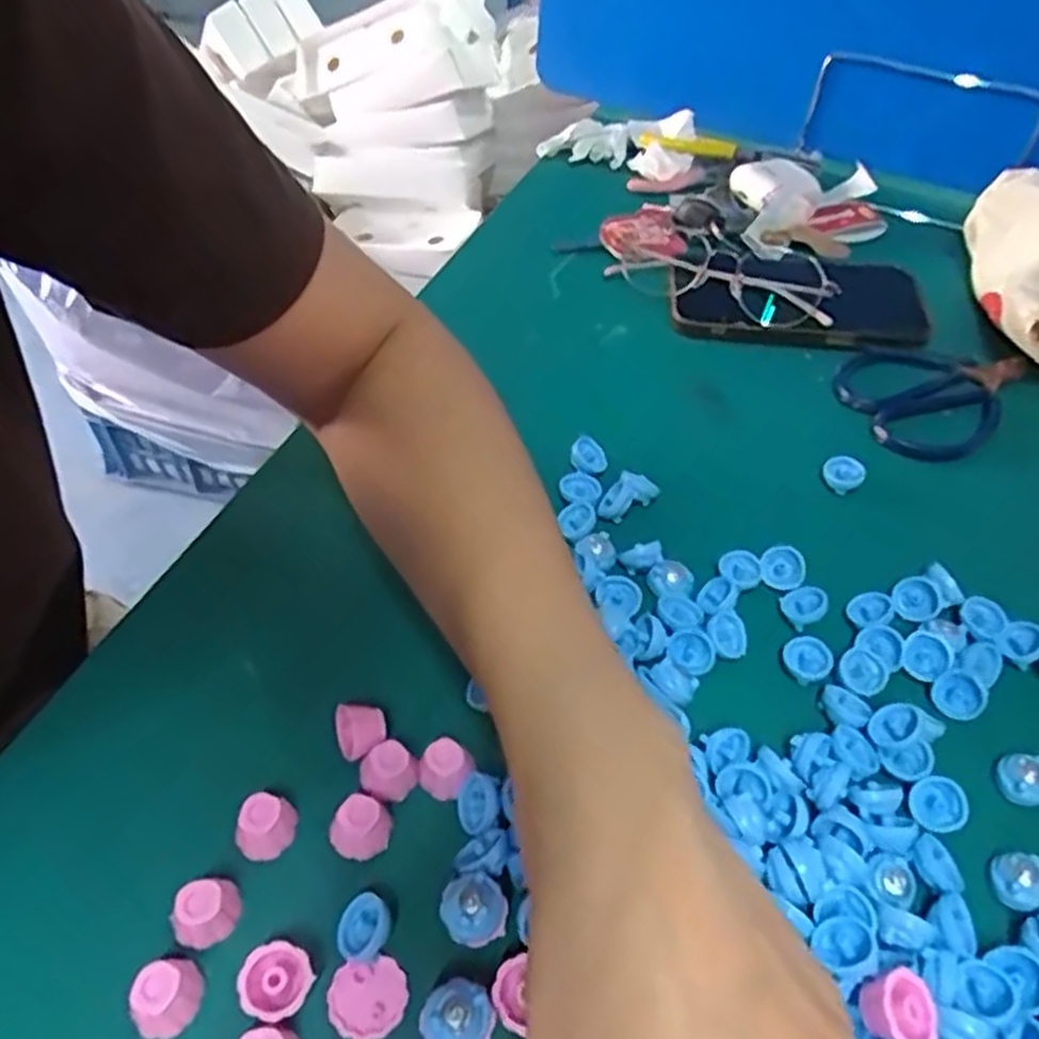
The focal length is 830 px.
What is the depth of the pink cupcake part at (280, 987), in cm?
25.0
